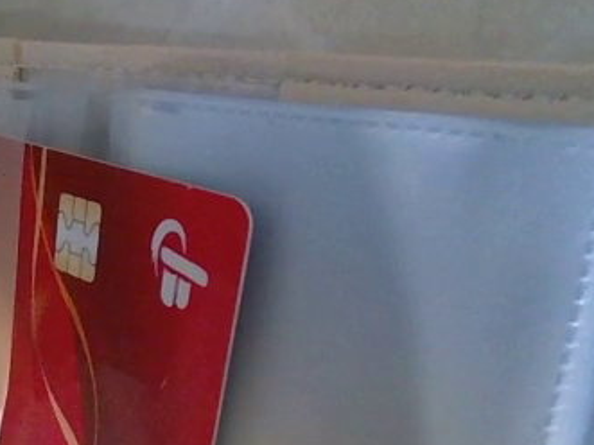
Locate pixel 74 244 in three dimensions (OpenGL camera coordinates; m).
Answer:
(-0.030, -0.003, -0.094)

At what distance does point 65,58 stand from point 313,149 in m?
0.048

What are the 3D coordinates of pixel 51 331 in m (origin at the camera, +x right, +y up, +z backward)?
(-0.036, -0.016, -0.098)

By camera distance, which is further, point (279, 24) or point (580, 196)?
point (279, 24)

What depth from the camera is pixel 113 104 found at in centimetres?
9.9

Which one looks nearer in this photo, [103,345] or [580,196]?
[580,196]

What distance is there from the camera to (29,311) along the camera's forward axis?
101mm

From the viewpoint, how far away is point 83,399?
9.5 cm

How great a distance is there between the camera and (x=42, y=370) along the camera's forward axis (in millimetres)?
100

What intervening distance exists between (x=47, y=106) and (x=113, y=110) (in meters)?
0.015

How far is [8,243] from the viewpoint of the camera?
104mm

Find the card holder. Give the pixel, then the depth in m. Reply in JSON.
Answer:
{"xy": [426, 359], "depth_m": 0.076}

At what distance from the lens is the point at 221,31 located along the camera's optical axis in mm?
93

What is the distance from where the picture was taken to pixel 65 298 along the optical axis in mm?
96

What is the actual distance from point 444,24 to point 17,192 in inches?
2.47

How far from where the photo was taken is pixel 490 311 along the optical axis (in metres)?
0.072

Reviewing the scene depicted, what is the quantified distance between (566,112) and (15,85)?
0.080 meters
